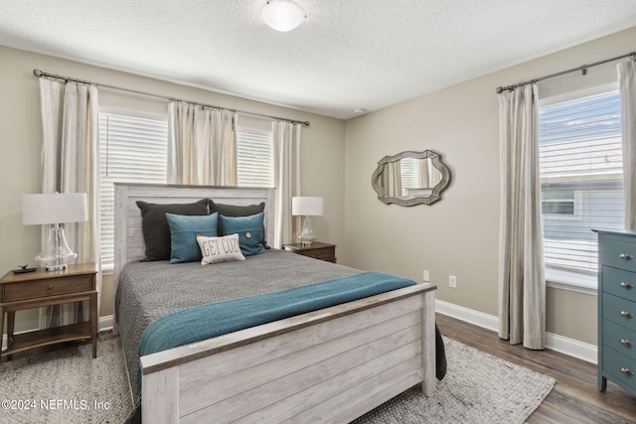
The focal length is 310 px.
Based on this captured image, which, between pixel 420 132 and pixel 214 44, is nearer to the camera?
pixel 214 44

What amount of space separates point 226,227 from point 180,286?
3.52ft

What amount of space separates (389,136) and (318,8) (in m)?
2.27

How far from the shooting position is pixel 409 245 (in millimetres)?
3807

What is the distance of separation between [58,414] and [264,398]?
139 centimetres

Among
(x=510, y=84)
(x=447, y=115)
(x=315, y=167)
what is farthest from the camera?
(x=315, y=167)

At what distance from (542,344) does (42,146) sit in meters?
4.52

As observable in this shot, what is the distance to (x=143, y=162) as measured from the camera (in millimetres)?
3135

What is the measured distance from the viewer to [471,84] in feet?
10.4

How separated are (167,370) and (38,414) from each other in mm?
1434

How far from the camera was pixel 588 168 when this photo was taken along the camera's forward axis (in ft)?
8.15

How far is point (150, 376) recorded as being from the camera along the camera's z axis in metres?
1.01

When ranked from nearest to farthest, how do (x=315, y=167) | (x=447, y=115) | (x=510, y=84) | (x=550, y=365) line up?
(x=550, y=365), (x=510, y=84), (x=447, y=115), (x=315, y=167)

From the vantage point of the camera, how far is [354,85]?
337cm

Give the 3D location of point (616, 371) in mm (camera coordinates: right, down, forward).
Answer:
(1839, 985, 1900)

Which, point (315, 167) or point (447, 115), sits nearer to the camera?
point (447, 115)

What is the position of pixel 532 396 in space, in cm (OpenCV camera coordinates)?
(134, 116, 194)

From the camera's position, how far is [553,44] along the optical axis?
8.13 feet

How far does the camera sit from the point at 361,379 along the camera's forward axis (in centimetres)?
164

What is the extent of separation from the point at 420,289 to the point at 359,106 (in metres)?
2.86

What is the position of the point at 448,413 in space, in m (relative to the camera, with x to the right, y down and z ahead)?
(0.75, 1.16, 1.78)

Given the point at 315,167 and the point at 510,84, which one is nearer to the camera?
the point at 510,84

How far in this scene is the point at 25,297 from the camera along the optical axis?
7.25ft
